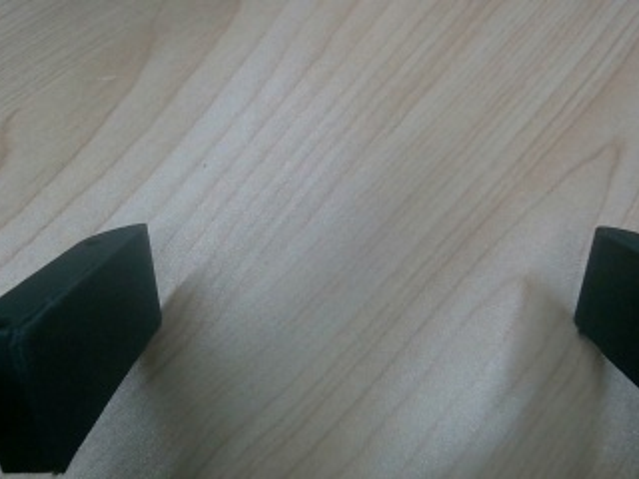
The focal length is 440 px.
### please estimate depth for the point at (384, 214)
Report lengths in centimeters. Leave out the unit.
13.5

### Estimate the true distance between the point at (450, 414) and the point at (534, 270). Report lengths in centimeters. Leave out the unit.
4.9

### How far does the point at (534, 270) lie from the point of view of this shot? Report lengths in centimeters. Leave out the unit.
12.6

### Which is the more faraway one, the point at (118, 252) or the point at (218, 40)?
point at (218, 40)

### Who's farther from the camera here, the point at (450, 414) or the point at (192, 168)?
point at (192, 168)

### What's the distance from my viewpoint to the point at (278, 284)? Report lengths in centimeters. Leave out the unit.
12.7

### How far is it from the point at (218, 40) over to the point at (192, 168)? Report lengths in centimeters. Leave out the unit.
5.7

